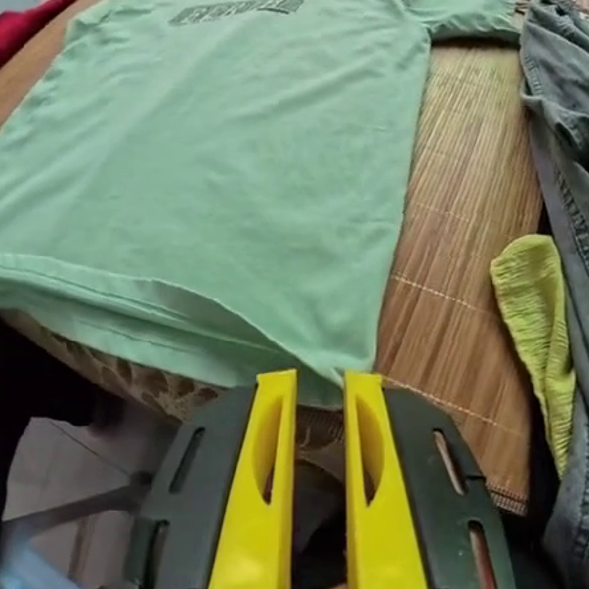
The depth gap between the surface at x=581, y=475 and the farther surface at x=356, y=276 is 10.5 centimeters.
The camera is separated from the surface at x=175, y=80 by 41.0 centimeters.
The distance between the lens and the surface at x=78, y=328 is 28.9 centimeters.
